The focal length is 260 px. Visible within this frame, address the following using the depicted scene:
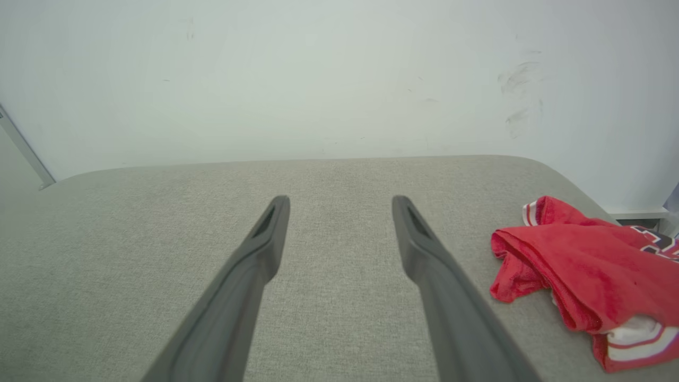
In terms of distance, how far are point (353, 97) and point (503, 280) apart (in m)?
0.511

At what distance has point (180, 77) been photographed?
0.646 m

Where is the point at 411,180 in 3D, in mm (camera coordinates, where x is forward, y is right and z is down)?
(431, 122, -13)

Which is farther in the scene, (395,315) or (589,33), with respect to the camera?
(589,33)

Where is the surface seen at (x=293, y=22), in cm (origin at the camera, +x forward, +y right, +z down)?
(56.0, -9.8, -35.9)

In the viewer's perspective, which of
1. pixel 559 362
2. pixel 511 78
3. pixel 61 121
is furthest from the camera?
pixel 61 121

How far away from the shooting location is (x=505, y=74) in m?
0.572

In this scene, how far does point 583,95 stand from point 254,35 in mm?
766

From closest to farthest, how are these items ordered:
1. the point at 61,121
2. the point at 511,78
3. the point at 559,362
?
the point at 559,362 → the point at 511,78 → the point at 61,121

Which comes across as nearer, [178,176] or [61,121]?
[178,176]

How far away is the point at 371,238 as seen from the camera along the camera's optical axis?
1.056 ft

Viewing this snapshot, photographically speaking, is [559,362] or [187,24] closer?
[559,362]

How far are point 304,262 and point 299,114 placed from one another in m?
0.461

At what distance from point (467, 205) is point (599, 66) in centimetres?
51.9

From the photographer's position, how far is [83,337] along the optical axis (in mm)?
248

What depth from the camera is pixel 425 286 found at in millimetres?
74

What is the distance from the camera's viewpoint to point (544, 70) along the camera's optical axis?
1.832 ft

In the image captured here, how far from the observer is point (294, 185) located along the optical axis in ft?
1.464

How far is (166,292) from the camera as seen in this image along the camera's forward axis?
0.280 metres

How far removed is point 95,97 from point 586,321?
3.521ft

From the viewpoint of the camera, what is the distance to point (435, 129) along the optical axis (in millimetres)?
653

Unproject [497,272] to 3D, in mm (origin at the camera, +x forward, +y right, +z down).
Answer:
(273, 170, 90)

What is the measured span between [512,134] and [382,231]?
1.718 feet
